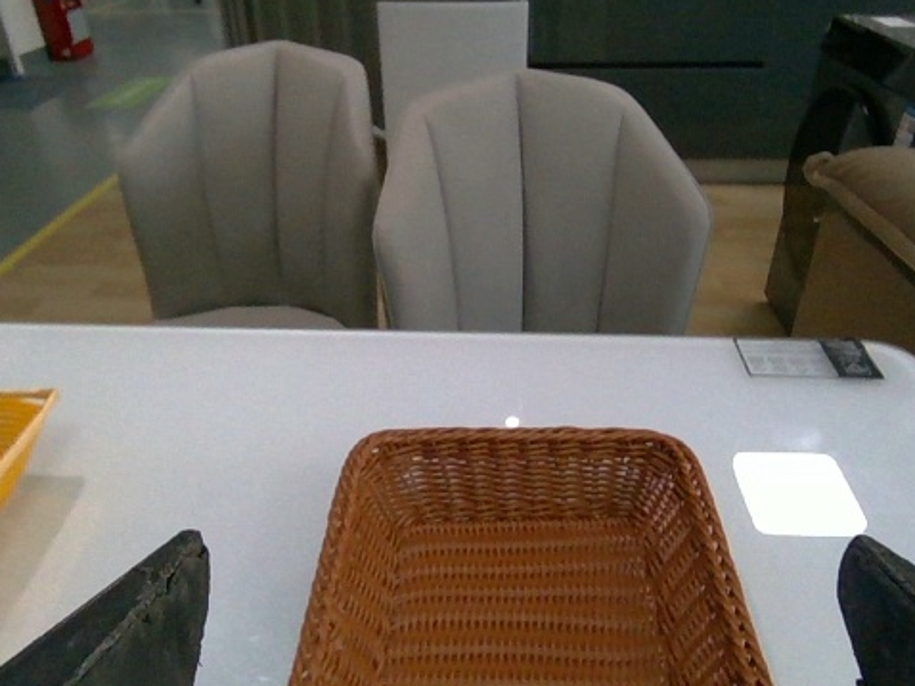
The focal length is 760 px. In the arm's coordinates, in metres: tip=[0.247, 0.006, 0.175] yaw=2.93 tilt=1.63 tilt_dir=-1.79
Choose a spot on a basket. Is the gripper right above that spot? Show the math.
Basket: pixel (519, 451)
Going straight down, the gripper lands: below the picture
Gap right in the picture ≈ 0.027 m
Gap up in the picture ≈ 0.383 m
Picture right, in the arm's axes = (cos(yaw), sin(yaw)) = (cos(2.93), sin(2.93)) = (-0.978, 0.210)
Picture up, in the arm's axes = (-sin(yaw), cos(yaw)) = (-0.210, -0.978)
Move = gap right * picture right + gap up * picture up = 0.027 * (-0.978, 0.210) + 0.383 * (-0.210, -0.978) = (-0.107, -0.369) m
Target = tip + move = (0.247, 0.006) + (-0.107, -0.369) = (0.140, -0.363) m
Length of the move = sqrt((-0.107)^2 + (-0.369)^2) = 0.384 m
Lined up (within 0.02 m)? 0.384 >= 0.02, so no
